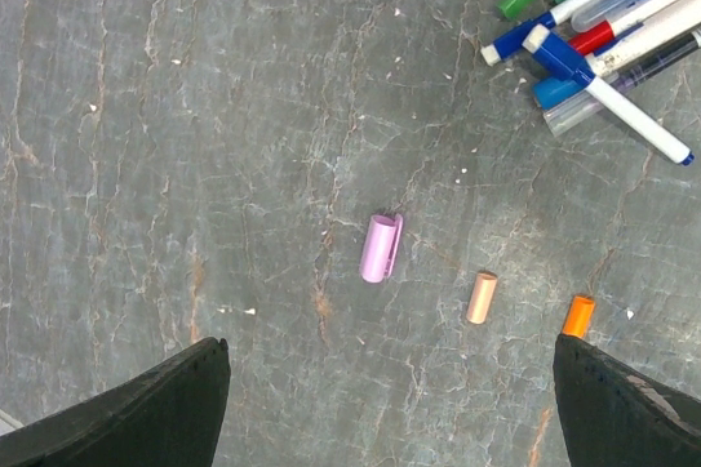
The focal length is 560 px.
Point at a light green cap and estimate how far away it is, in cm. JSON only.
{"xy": [514, 7], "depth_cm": 30.7}
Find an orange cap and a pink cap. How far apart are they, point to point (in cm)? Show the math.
Orange cap: pixel (575, 319), depth ≈ 33.7 cm
Pink cap: pixel (385, 228), depth ≈ 34.2 cm
Offset across the image ≈ 12.7 cm
Depth offset = 34.2 - 33.7 = 0.5 cm
Straight-line distance = sqrt(offset across the image^2 + depth offset^2) = sqrt(12.7^2 + 0.5^2) = 12.7 cm
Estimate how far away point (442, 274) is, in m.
0.36
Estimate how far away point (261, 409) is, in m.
0.43
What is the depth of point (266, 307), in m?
0.40
